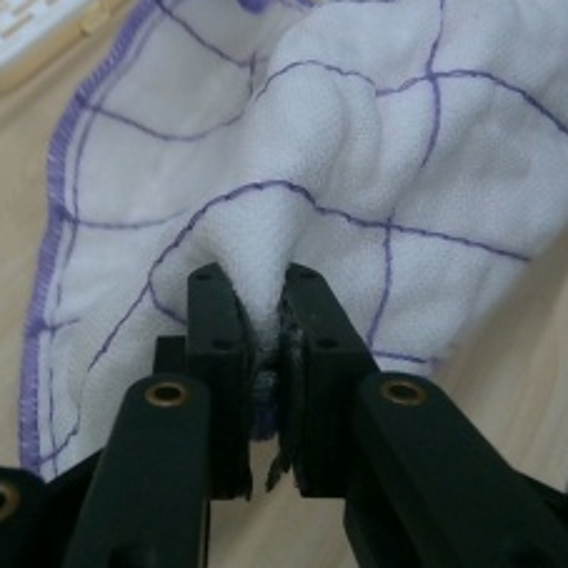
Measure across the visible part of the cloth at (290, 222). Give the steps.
Actual size: about 16.9 cm
Opposite edges: (48, 222), (564, 222)
Apparent size = 564 - 48 = 516 px
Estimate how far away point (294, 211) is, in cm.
11.3
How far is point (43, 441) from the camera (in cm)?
15.7
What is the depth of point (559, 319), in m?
0.182
